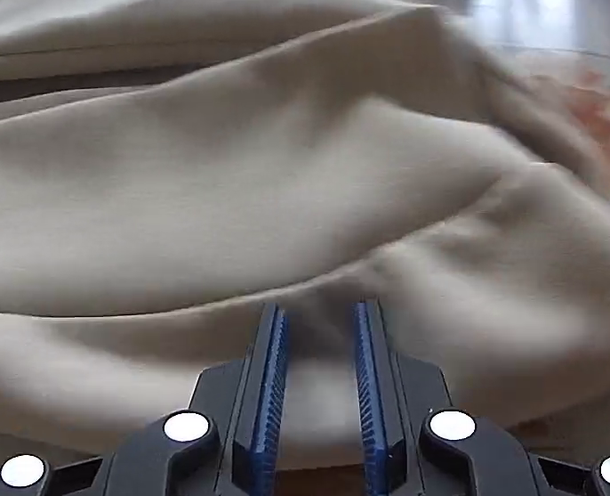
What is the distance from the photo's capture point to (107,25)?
0.192 metres

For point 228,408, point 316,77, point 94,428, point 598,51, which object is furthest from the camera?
point 598,51

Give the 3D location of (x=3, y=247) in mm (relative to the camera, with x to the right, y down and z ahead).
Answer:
(-90, 2, 147)

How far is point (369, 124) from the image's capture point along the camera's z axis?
15.4 cm

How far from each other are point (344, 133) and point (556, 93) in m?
0.083

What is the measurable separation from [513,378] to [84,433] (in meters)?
0.094

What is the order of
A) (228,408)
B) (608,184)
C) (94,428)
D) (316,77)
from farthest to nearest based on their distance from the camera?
1. (316,77)
2. (608,184)
3. (94,428)
4. (228,408)

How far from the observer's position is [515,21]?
0.205 meters

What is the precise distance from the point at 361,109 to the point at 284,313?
7.1 cm

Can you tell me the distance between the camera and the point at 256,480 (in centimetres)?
7.5

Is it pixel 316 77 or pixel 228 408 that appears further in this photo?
pixel 316 77

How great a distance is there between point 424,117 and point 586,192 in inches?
1.99

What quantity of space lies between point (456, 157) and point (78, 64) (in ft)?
0.479

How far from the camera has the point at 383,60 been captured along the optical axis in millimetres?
163

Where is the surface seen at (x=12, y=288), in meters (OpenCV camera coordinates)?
(-0.081, 0.013, 0.138)

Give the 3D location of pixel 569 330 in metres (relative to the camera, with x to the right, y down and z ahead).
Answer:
(0.058, 0.019, 0.111)

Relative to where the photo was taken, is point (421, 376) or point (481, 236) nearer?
point (421, 376)

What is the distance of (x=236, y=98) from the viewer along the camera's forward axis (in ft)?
0.555

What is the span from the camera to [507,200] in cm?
12.9

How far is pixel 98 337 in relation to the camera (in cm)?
12.7

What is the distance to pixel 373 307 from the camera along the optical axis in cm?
11.6

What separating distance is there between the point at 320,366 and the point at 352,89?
0.088 m

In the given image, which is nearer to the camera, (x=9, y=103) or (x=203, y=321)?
(x=203, y=321)
